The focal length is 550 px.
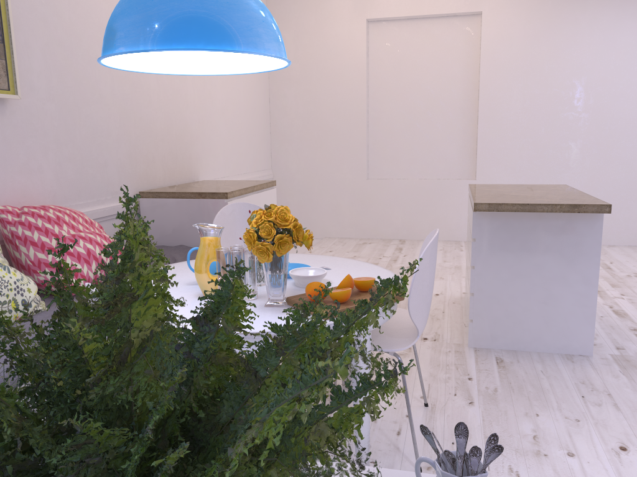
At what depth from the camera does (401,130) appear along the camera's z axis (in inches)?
251

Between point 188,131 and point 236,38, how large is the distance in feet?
10.7

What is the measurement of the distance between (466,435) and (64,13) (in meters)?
3.26

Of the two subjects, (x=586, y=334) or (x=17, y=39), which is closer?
(x=17, y=39)

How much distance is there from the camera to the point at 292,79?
21.1 feet

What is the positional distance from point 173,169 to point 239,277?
3.93 metres

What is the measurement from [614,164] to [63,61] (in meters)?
5.27

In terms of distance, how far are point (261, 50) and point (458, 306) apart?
2832mm

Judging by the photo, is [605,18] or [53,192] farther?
[605,18]

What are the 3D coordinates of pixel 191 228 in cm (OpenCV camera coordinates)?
(-86, -7, 375)

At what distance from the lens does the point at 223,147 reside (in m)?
5.27

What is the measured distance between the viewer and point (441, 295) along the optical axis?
4.17 m

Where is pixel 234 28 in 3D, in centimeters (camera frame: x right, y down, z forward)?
(-22, -55, 145)

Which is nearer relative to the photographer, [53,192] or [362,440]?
[362,440]

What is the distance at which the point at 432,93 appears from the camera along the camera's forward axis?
20.4 feet

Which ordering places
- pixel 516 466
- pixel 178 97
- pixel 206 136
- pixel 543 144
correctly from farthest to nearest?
pixel 543 144
pixel 206 136
pixel 178 97
pixel 516 466

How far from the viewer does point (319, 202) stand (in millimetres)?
6607

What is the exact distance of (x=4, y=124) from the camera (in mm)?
2699

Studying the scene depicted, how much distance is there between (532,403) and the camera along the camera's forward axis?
8.11 feet

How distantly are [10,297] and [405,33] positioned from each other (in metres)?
5.23

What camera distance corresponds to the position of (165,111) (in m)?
4.20

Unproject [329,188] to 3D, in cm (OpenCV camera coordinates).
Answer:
(13, -59, 655)

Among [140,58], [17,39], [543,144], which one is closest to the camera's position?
[140,58]
